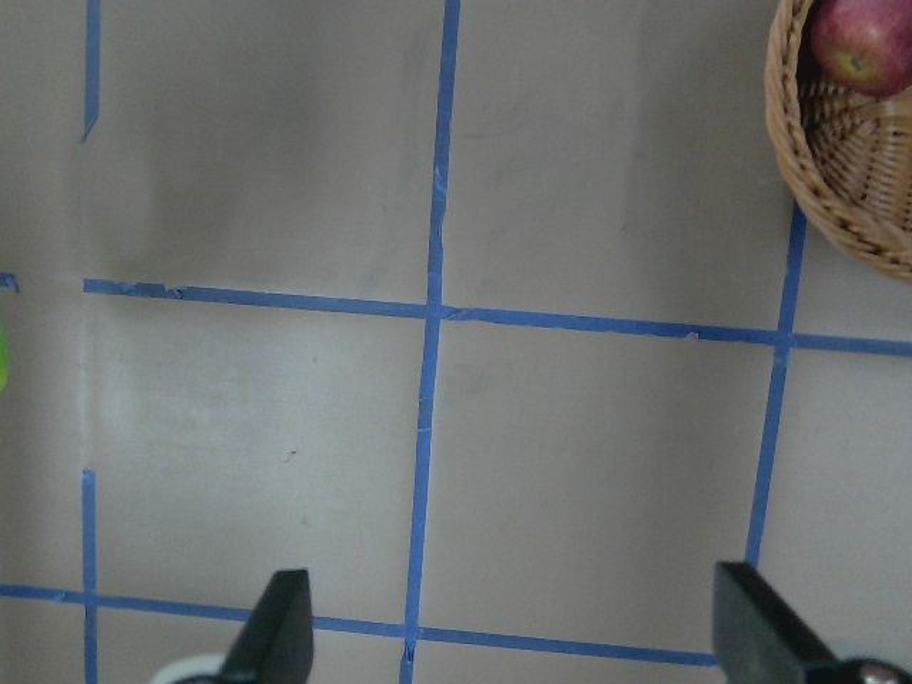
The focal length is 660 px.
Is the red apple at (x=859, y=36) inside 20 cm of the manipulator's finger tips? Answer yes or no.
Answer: No
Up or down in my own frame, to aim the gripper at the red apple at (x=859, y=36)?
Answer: Up
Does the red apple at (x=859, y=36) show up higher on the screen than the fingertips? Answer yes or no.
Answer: Yes
